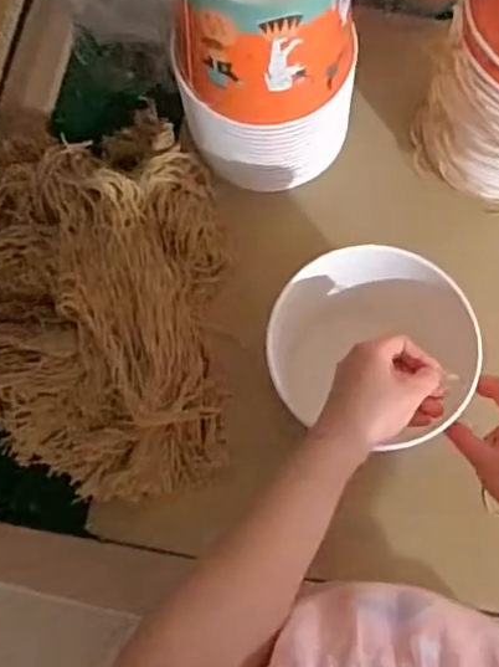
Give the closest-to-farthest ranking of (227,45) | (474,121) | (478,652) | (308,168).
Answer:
(478,652)
(227,45)
(474,121)
(308,168)

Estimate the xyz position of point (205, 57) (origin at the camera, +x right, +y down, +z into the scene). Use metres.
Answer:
(-0.034, -0.214, 0.566)

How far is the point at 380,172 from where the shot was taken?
0.736 metres

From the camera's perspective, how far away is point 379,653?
407mm

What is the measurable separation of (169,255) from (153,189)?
0.216 ft

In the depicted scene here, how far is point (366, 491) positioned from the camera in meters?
0.660

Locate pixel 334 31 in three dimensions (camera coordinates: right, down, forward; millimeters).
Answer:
(67, -235, 563)

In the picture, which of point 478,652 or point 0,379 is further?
point 0,379

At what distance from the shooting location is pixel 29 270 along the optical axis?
2.185 feet

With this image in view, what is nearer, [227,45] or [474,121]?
[227,45]

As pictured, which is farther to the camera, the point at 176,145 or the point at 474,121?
the point at 176,145

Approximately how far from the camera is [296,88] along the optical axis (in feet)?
1.919

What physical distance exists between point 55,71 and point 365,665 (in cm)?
65.9

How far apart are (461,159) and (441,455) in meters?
0.282

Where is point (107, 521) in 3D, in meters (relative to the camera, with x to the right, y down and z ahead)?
(-0.125, 0.166, 0.647)

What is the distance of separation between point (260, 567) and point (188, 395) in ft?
0.740

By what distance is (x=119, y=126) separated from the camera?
2.506 ft

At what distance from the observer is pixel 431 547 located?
644mm

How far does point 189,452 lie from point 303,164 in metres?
0.300

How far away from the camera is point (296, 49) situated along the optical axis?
55.2 cm

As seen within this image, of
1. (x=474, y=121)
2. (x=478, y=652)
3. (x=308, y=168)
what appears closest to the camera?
(x=478, y=652)

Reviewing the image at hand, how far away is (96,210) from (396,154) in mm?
307

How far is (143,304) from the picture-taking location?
649mm
